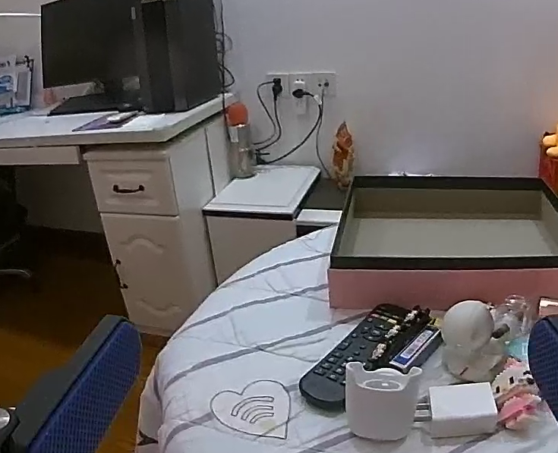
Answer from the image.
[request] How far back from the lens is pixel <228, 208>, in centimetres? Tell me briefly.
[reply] The distance from the camera to pixel <228, 208> is 146 cm.
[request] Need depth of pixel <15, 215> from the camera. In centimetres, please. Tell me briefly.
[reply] Seen from the camera, pixel <15, 215> lies at a depth of 182 cm.
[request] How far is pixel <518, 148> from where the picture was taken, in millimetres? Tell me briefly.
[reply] Pixel <518, 148> sits 1472 mm from the camera.
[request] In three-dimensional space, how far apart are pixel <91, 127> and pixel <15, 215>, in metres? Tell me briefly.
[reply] The distance of pixel <91, 127> from pixel <15, 215> is about 0.78 m.
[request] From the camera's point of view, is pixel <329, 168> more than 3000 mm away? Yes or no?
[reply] no
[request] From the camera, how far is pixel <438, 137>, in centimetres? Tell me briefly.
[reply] Seen from the camera, pixel <438, 137> lies at a depth of 155 cm.
